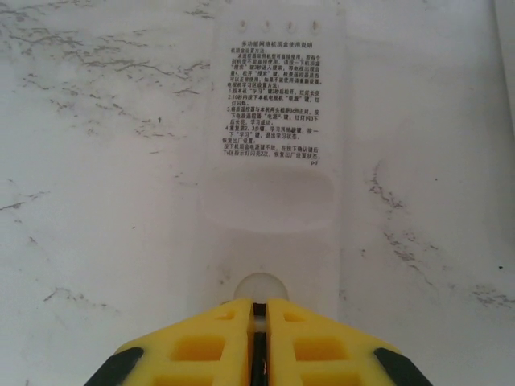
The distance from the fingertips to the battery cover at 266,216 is 31 millimeters.
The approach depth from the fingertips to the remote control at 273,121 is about 47 millimeters.
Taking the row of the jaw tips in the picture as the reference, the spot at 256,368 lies below it.
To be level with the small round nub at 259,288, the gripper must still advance 9 millimeters.
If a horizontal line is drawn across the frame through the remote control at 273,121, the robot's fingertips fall below it.
